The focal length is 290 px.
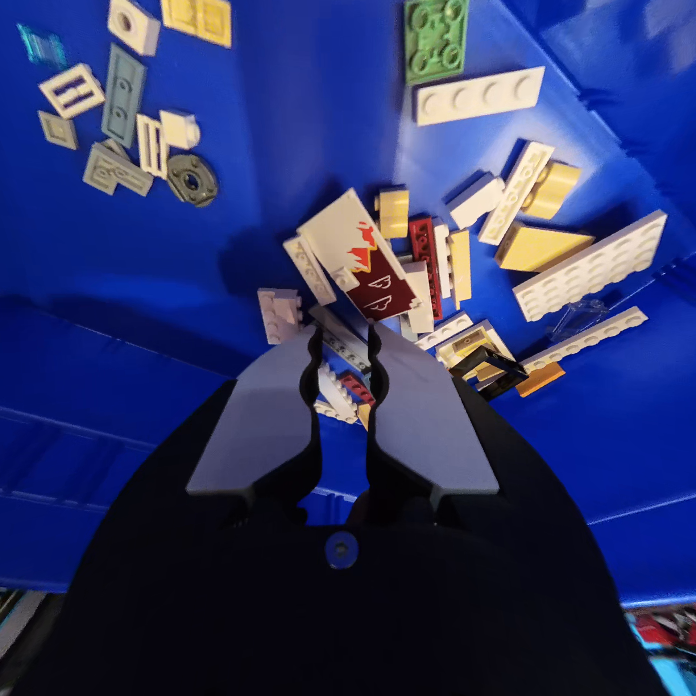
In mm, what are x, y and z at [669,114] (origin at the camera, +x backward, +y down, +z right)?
(-81, -64, 89)

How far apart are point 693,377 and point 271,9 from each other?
0.18 m

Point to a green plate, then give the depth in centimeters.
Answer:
[435,41], 7.8 centimeters

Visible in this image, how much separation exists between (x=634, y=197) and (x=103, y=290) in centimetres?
21.9

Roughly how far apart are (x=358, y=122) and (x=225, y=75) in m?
0.04

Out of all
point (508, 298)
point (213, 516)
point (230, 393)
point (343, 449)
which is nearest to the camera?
point (213, 516)

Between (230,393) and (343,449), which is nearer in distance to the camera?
(230,393)

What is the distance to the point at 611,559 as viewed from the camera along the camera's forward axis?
0.11 meters

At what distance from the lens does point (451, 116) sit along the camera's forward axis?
0.269 ft

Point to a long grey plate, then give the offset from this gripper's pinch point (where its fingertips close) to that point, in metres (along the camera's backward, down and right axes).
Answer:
(345, 345), offset (-0.004, 0.007, 0.000)

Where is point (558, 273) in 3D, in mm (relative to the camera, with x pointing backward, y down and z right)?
(-111, -28, 80)

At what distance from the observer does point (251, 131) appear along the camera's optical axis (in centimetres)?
9.4

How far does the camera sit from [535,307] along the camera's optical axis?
12.6 centimetres

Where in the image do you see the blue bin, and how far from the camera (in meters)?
[263,131], 0.093 meters

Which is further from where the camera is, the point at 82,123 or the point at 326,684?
the point at 82,123

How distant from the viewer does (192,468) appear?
68mm

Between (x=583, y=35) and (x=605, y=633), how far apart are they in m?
0.13

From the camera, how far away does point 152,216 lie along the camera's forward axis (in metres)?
0.11

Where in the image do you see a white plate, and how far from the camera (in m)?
[334,395], 0.176 m

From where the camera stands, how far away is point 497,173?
10.0cm

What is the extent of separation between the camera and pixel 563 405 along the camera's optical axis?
0.14 m
